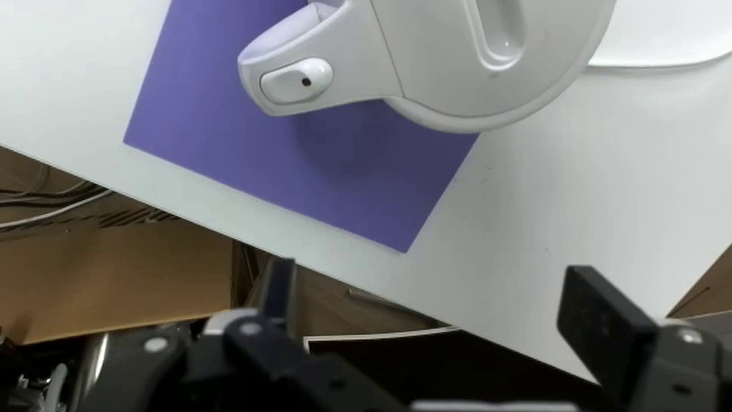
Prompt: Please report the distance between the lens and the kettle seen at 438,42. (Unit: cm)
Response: 24.6

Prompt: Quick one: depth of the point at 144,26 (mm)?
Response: 386

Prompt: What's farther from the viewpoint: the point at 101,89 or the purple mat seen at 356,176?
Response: purple mat seen at 356,176

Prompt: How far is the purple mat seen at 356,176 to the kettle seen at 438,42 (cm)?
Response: 22.3

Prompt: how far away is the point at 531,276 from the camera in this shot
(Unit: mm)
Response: 536

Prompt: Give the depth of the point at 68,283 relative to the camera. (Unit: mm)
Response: 841

